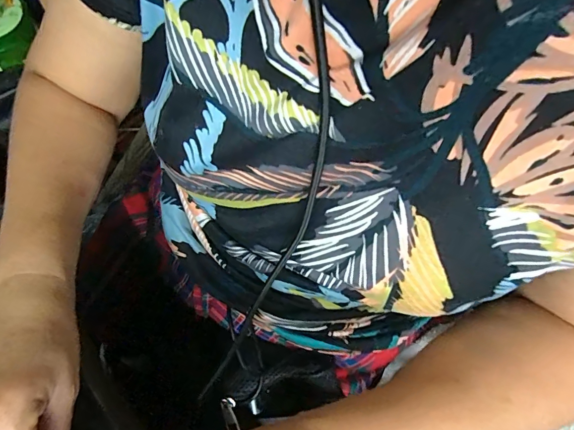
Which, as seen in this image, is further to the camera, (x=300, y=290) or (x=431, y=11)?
(x=300, y=290)

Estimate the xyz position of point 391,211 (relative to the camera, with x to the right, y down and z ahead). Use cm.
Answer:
(5.5, -0.2, 21.5)

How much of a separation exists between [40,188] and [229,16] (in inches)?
7.13

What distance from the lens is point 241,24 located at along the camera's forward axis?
19.3 cm

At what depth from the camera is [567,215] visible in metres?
0.179

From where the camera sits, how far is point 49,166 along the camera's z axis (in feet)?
0.878

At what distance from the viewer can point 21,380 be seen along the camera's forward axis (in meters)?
0.174

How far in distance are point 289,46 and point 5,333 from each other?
212mm

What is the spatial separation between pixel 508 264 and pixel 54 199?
28.2 centimetres

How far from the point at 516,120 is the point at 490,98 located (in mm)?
14

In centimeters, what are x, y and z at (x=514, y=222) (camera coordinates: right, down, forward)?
(10.3, 0.4, 19.2)

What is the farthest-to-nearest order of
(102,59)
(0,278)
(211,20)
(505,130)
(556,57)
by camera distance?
(102,59) > (0,278) > (211,20) > (505,130) > (556,57)

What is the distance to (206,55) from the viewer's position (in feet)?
0.669

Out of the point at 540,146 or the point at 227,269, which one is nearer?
the point at 540,146

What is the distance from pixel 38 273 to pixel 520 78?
0.870 ft

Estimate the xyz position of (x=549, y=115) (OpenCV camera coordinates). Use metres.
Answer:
(0.099, -0.038, 0.161)

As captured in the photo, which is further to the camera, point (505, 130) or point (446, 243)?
point (446, 243)

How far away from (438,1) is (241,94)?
101 mm

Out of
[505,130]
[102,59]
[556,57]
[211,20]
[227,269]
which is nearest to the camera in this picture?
[556,57]

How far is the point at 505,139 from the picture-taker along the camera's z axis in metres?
0.171

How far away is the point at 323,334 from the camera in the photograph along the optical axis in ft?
1.155

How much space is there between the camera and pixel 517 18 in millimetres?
143
